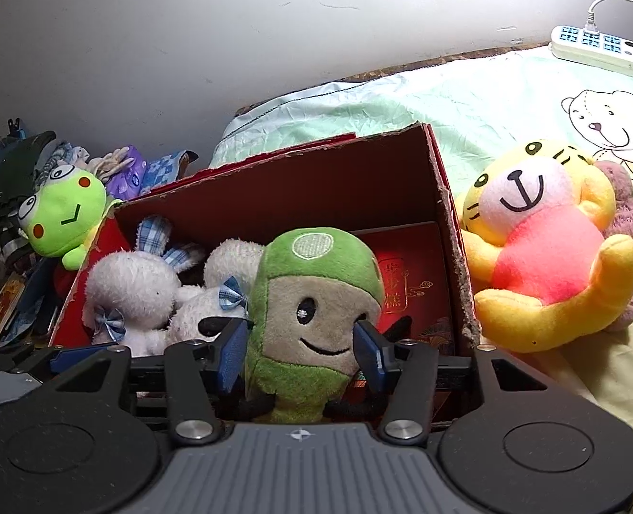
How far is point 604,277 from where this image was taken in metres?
0.160

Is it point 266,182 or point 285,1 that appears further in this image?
point 285,1

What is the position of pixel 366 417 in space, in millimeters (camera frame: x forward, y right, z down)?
(191, 30, 93)

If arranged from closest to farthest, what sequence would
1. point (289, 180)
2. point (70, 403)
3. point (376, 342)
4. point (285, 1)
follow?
point (70, 403) → point (376, 342) → point (289, 180) → point (285, 1)

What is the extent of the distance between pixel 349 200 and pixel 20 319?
64.4 cm

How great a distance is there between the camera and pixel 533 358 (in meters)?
0.218

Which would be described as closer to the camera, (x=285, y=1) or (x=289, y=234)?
(x=289, y=234)

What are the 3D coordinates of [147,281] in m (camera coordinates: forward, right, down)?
(0.246, -0.126, 0.020)

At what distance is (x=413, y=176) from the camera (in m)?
0.252

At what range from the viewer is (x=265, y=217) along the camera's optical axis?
0.986 ft

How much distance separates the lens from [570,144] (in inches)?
8.83

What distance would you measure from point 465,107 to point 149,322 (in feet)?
1.470

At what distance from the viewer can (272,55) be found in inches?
22.28

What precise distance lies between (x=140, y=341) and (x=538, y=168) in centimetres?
32.6

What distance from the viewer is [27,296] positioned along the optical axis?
50.6cm

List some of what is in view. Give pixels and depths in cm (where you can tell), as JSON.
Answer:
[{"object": "red cardboard box", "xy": [341, 171], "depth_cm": 25.7}, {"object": "yellow tiger plush", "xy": [546, 248], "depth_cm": 20.0}, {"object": "green-capped plush doll", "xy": [312, 311], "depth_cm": 18.4}, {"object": "green frog plush", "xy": [63, 210], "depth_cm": 39.4}, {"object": "white power strip", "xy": [595, 48]}]

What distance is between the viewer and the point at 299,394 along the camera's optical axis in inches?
7.15

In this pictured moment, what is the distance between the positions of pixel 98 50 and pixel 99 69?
4.4cm
